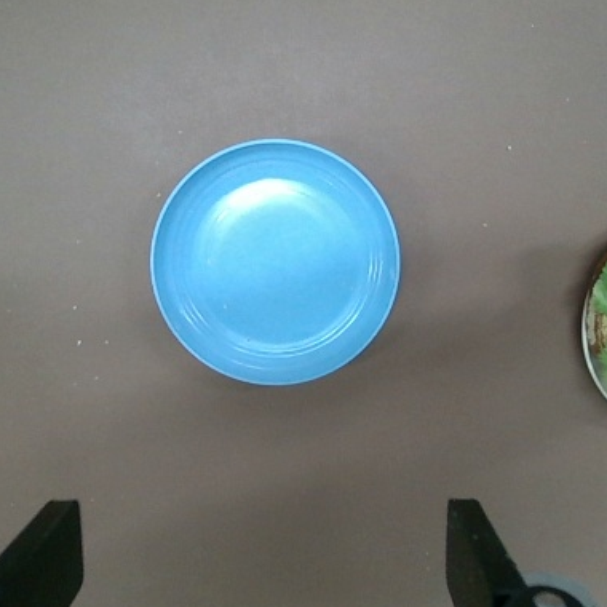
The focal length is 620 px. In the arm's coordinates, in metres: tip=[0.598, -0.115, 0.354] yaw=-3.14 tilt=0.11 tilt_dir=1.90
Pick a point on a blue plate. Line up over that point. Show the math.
Blue plate: pixel (277, 243)
Going straight down, the gripper lands at: (278, 273)
Offset right in the image ≈ 0.000 m
Offset up in the image ≈ 0.024 m
Image right, in the arm's axes = (cos(yaw), sin(yaw)) = (cos(-3.14), sin(-3.14)) = (-1.000, -0.002)
Image up, in the arm's axes = (-sin(yaw), cos(yaw)) = (0.002, -1.000)
Move = offset right * image right + offset up * image up = 0.000 * (-1.000, -0.002) + 0.024 * (0.002, -1.000) = (0.000, -0.024) m
Target = tip + move = (0.598, -0.115) + (0.000, -0.024) = (0.598, -0.139) m
Distance to move = sqrt(0.000^2 + (-0.024)^2) = 0.024 m
Lined up before moving (within 0.02 m)? 0.024 >= 0.02, so no
